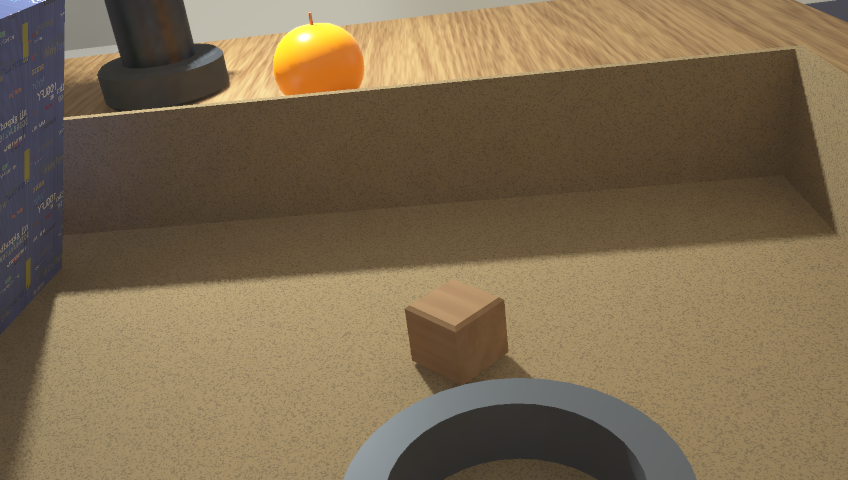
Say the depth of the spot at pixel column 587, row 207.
444 millimetres
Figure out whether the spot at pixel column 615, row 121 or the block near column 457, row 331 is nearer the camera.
The block near column 457, row 331
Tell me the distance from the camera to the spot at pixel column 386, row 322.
362 millimetres
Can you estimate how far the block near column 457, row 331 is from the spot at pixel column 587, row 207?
171 millimetres
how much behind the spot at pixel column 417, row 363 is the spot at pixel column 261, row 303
59 millimetres
